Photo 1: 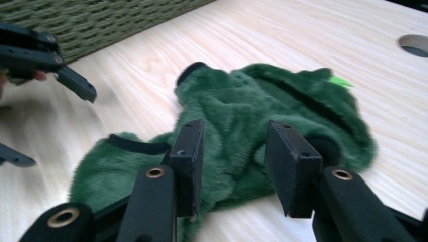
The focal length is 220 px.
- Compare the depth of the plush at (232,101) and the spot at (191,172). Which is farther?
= plush at (232,101)
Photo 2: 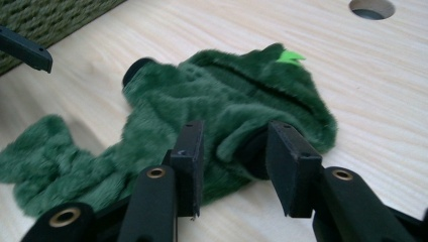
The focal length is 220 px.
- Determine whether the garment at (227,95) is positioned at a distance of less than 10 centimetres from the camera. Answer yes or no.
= no
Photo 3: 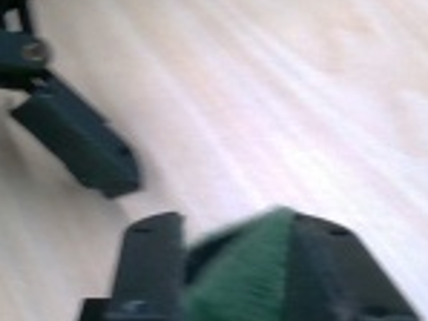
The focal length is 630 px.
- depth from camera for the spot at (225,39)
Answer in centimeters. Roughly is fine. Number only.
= 23
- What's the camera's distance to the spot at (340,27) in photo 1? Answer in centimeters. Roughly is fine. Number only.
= 31
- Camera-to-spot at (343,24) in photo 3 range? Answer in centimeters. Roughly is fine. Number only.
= 24
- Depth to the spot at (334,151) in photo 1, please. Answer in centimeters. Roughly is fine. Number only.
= 13
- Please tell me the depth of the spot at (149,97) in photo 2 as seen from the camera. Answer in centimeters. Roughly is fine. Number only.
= 18
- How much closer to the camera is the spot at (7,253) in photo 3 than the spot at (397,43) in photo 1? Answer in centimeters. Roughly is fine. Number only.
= 9
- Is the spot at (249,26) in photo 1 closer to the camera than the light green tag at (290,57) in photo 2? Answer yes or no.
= no
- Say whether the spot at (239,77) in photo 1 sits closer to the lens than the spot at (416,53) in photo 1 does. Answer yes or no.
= yes
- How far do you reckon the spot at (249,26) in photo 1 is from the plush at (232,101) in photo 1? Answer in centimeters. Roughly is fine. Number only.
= 19
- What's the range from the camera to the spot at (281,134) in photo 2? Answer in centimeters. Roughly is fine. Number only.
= 9
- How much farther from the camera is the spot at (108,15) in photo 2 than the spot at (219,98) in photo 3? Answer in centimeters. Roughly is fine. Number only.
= 10
